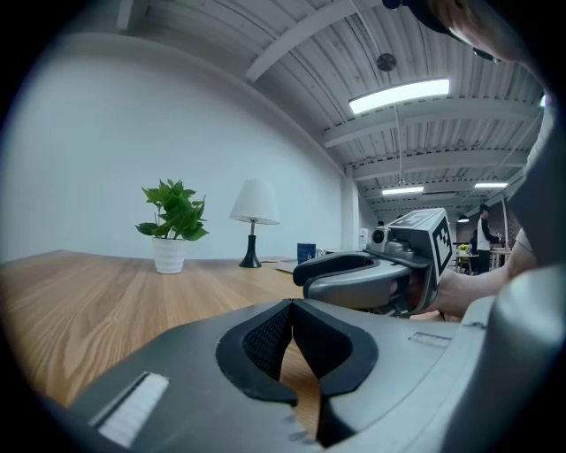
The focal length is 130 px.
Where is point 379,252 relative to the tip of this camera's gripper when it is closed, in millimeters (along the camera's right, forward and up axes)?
(114, 38, 21)

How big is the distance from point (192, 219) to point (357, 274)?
431 millimetres

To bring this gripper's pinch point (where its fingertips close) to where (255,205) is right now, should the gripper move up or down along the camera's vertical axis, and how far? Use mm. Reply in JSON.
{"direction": "up", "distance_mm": 134}

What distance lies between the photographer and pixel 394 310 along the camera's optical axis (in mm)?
112

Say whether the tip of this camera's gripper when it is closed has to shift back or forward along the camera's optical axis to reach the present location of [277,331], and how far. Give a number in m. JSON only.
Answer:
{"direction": "back", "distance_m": 0.032}

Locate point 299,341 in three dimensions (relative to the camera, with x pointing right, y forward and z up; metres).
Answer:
(0.012, 0.085, -0.090)

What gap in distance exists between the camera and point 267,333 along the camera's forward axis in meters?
0.07

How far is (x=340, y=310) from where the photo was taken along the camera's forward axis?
3.13 inches

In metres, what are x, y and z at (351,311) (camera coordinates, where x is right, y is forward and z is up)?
(0.045, 0.075, -0.057)

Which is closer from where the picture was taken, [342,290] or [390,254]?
[342,290]

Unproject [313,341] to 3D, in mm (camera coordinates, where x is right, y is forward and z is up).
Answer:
(19, 72, -77)

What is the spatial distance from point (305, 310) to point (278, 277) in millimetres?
354

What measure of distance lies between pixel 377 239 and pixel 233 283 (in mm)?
335

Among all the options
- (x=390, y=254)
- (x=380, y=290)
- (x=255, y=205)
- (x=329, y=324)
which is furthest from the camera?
(x=255, y=205)

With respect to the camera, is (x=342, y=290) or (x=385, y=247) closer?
(x=342, y=290)

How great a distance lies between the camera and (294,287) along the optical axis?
0.33m

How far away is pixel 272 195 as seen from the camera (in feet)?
1.82

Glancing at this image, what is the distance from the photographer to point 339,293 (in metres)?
0.10

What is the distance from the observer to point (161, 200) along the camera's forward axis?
0.31 m

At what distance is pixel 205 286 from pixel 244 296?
0.353 ft

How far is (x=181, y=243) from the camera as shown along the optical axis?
0.33 m

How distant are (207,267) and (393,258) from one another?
52.9cm

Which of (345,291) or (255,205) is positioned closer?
(345,291)

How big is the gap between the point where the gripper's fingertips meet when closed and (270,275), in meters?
0.35

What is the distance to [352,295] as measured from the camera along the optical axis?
9.5 cm

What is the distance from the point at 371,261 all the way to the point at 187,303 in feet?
0.95

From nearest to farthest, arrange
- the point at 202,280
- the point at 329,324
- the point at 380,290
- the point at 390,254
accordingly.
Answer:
the point at 329,324 → the point at 380,290 → the point at 390,254 → the point at 202,280
